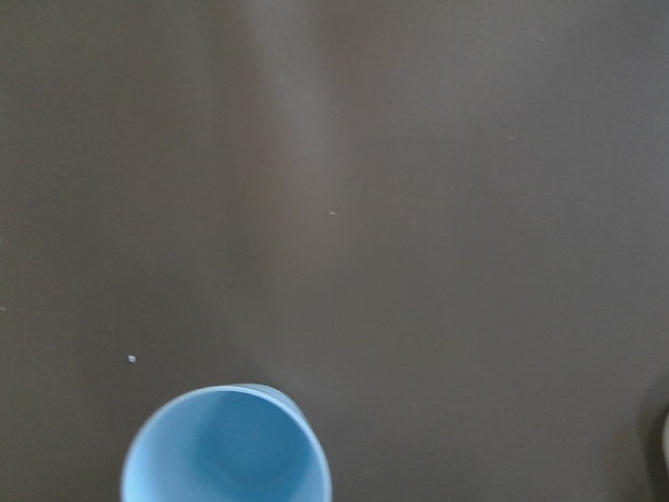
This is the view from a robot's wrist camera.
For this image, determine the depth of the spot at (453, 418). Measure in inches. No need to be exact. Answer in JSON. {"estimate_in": 11}
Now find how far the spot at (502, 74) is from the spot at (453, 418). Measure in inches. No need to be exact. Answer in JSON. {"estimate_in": 8}
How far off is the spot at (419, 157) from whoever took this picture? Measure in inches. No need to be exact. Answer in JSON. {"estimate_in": 12}
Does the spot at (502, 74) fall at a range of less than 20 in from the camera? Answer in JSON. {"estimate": true}
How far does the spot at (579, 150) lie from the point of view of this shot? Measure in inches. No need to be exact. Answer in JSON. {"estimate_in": 12}
